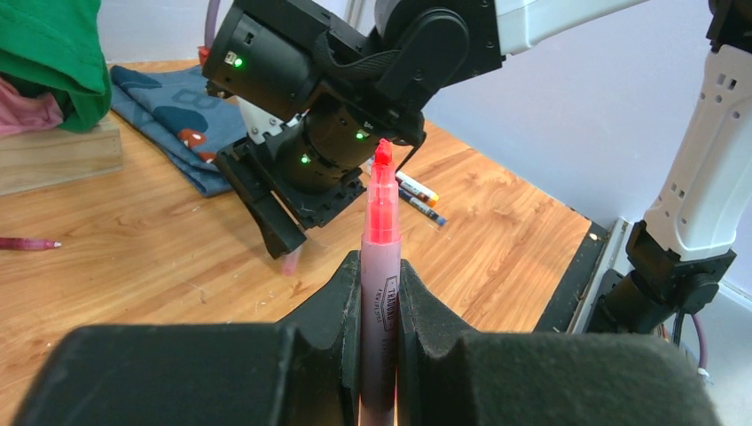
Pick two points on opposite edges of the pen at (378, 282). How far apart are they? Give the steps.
Physical span ≈ 1.0 cm
Edge pixels: (361, 282), (398, 282)
Span in pixels = 398 − 361 = 37 px
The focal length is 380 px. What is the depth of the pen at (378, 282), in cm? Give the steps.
Distance = focal length × physical span / span in pixels = 380 × 1.0 / 37 = 10.3 cm
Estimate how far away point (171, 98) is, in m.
0.51
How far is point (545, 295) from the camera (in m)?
0.48
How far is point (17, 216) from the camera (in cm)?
34.0
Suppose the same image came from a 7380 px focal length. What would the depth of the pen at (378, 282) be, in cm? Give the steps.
Distance = focal length × physical span / span in pixels = 7380 × 1.0 / 37 = 199.5 cm
